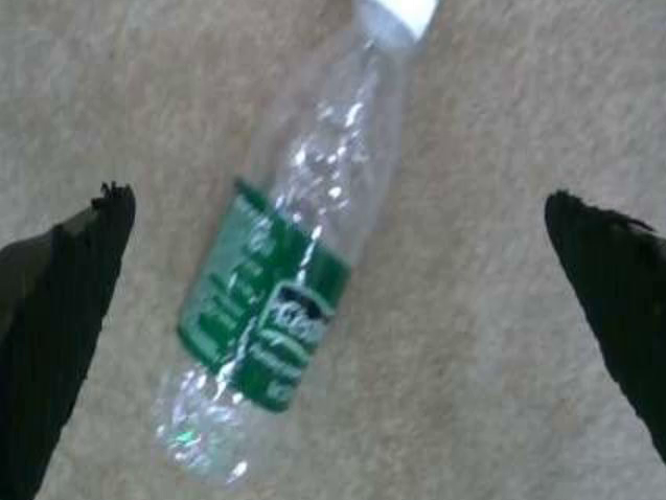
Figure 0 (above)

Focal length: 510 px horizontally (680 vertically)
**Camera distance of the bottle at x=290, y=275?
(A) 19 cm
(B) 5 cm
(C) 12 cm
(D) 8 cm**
A

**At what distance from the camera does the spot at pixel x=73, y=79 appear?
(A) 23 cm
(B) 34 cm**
A

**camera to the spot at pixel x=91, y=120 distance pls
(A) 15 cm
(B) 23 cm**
B

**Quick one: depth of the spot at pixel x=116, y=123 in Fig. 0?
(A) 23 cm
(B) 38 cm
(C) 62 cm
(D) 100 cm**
A

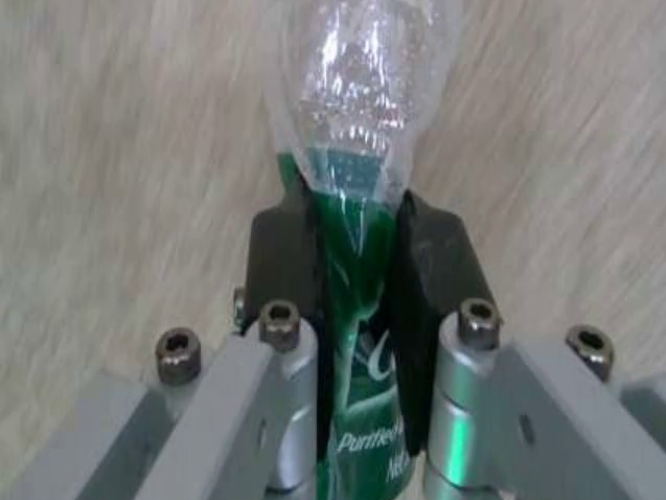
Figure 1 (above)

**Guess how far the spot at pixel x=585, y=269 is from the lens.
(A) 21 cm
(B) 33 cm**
A

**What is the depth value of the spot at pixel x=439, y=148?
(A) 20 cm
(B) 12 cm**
A

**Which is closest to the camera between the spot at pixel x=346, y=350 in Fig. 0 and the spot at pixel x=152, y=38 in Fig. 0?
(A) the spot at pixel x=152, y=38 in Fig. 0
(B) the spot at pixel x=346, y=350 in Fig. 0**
A

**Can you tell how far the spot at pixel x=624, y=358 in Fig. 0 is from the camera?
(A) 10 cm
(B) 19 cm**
A

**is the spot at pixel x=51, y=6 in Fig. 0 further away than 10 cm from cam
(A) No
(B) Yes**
B

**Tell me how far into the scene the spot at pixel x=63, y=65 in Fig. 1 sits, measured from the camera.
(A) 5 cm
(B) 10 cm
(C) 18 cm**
C

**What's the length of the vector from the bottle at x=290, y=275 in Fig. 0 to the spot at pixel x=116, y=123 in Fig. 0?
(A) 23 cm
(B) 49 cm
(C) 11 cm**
C

